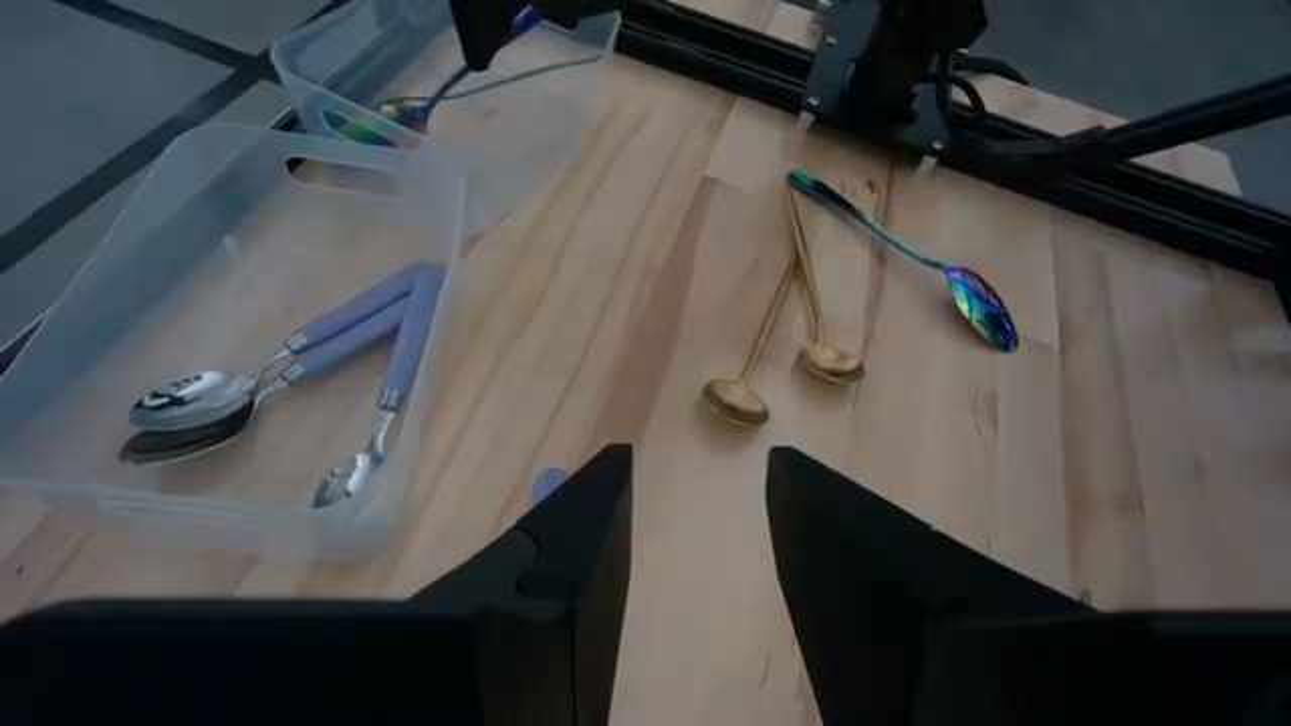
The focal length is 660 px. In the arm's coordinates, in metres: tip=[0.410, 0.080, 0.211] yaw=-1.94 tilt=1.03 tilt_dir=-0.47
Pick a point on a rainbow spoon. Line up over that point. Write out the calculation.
Rainbow spoon: pixel (979, 303)
Spot straight below the gripper: below the picture
Gap right in the picture ≈ 0.248 m
Gap up in the picture ≈ 0.259 m
Picture right, in the arm's axes = (cos(yaw), sin(yaw)) = (cos(-1.94), sin(-1.94)) = (-0.361, -0.933)
Picture up, in the arm's axes = (-sin(yaw), cos(yaw)) = (0.933, -0.361)
Move = gap right × picture right + gap up × picture up = 0.248 × (-0.361, -0.933) + 0.259 × (0.933, -0.361) = (0.152, -0.325) m
Target = tip + move = (0.410, 0.080) + (0.152, -0.325) = (0.562, -0.245) m
Distance to move = √(0.152² + (-0.325)²) = 0.359 m
Lined up already (within 0.02 m)? 0.359 ≥ 0.02, so no
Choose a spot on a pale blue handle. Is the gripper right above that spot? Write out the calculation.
Pale blue handle: pixel (424, 299)
Spot straight below the gripper: below the picture
Gap right in the picture ≈ -0.108 m
Gap up in the picture ≈ 0.206 m
Picture right, in the arm's axes = (cos(yaw), sin(yaw)) = (cos(-1.94), sin(-1.94)) = (-0.361, -0.933)
Picture up, in the arm's axes = (-sin(yaw), cos(yaw)) = (0.933, -0.361)
Move = gap right × picture right + gap up × picture up = -0.108 × (-0.361, -0.933) + 0.206 × (0.933, -0.361) = (0.231, 0.026) m
Target = tip + move = (0.410, 0.080) + (0.231, 0.026) = (0.641, 0.106) m
Distance to move = √(0.231² + 0.026²) = 0.232 m
Lined up (within 0.02 m)? 0.232 ≥ 0.02, so no
